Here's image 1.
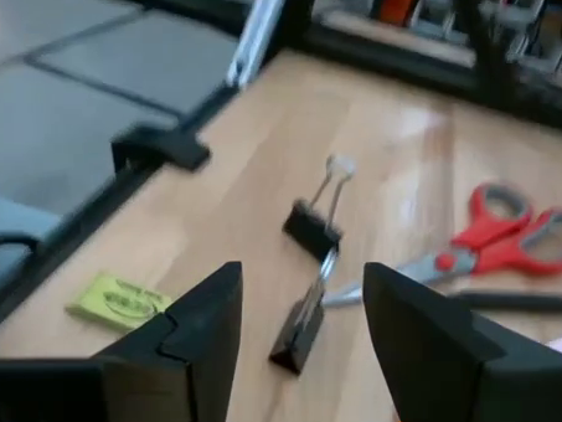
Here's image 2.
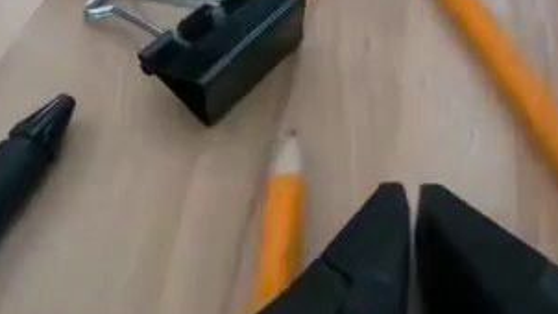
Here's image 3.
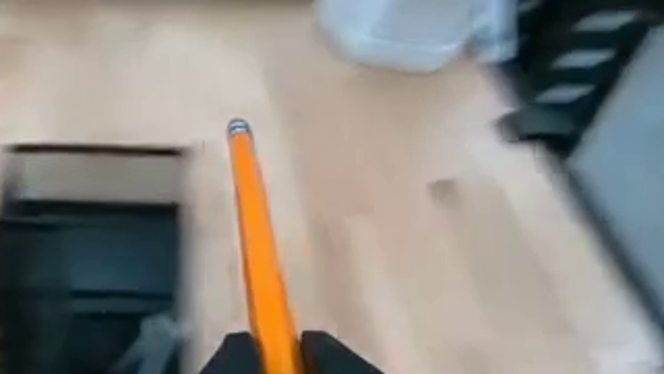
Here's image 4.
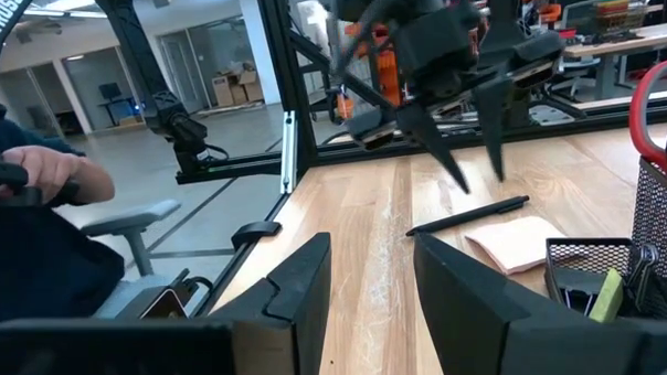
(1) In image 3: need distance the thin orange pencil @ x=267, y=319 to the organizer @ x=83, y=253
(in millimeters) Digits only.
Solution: 294
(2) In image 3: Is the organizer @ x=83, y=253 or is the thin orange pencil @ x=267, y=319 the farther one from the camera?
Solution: organizer
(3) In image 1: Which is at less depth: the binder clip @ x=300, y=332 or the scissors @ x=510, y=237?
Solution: binder clip
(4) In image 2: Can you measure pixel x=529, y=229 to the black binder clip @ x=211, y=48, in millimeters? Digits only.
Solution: 74
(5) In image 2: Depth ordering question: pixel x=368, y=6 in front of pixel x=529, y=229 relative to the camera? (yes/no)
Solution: no
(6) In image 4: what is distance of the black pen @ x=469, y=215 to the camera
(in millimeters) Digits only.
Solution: 378
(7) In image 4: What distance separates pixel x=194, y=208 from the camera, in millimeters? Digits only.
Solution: 2807
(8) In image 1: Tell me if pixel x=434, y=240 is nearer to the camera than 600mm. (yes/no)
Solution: yes
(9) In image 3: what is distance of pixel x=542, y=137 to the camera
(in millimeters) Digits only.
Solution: 526
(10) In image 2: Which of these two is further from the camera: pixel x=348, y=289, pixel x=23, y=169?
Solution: pixel x=23, y=169
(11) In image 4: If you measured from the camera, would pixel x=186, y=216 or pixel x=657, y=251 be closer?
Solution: pixel x=657, y=251
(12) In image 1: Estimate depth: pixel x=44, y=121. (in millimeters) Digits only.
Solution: 1580
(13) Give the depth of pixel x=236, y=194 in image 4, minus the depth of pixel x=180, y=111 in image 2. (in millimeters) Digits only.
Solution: 2853
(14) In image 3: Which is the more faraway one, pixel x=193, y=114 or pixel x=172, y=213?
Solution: pixel x=193, y=114
